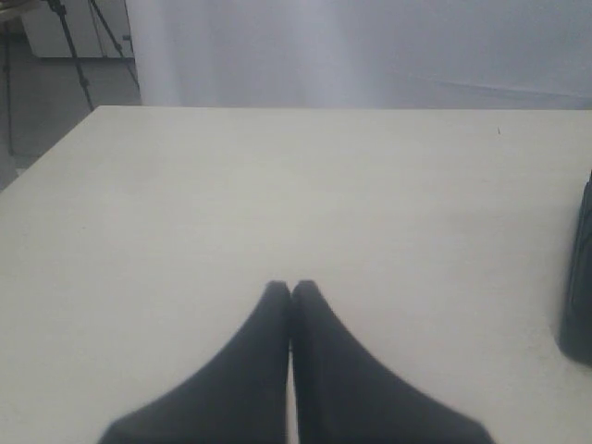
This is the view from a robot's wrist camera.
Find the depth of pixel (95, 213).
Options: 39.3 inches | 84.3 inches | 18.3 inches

18.3 inches

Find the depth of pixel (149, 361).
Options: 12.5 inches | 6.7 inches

12.5 inches

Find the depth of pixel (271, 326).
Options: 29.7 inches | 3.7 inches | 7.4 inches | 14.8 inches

3.7 inches

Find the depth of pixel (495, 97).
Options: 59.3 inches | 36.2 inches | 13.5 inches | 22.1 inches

36.2 inches

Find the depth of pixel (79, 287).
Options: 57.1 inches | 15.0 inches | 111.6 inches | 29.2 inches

15.0 inches

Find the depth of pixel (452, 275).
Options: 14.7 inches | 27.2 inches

14.7 inches

